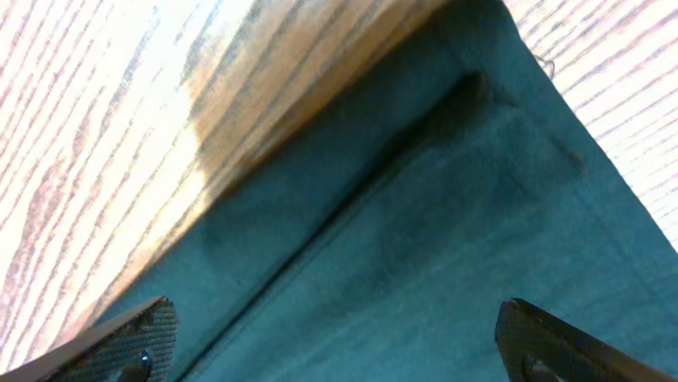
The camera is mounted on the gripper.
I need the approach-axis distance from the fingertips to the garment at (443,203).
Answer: It's 6.7 cm.
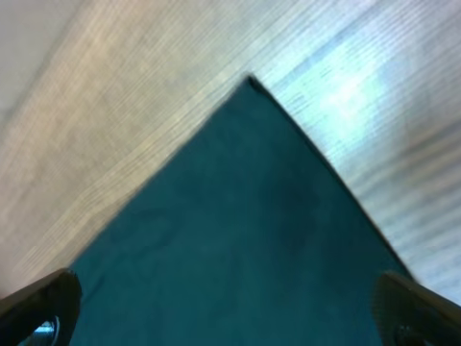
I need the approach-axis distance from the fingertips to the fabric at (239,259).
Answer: It's 12.9 cm.
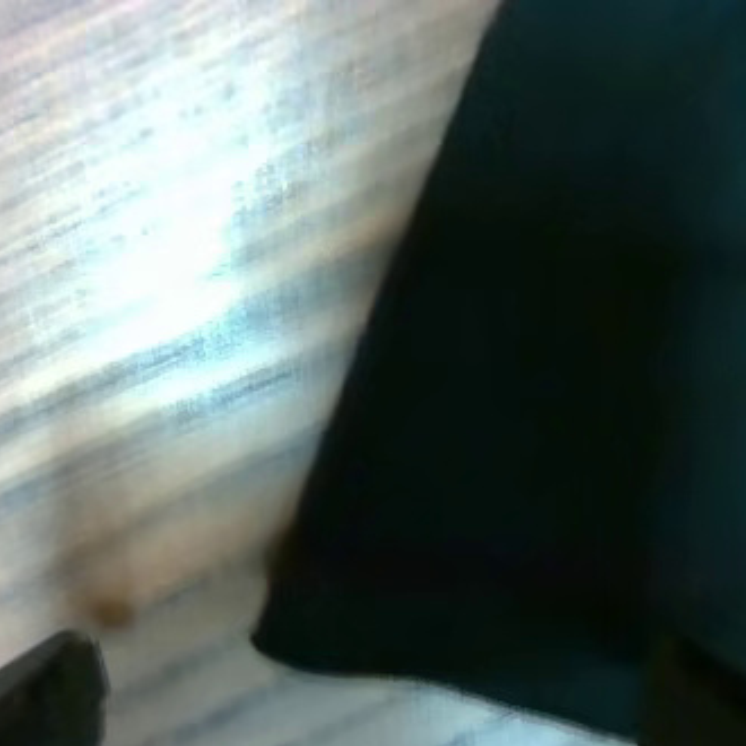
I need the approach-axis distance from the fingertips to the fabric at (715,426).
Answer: It's 1.9 cm.
